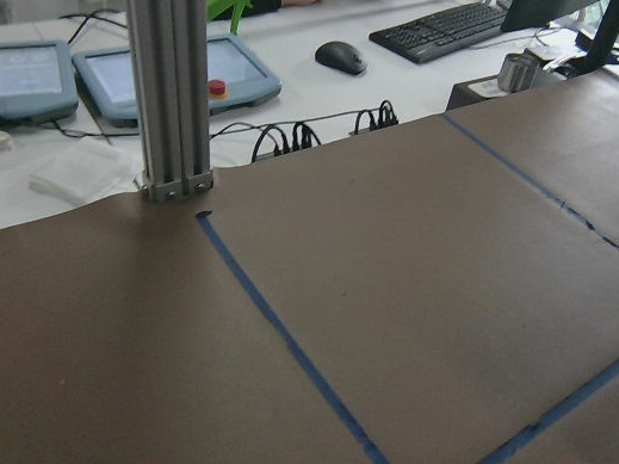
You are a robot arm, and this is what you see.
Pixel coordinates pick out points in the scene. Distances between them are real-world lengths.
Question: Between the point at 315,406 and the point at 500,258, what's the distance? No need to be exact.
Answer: About 0.24 metres

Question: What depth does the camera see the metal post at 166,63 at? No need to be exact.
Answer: About 0.44 metres

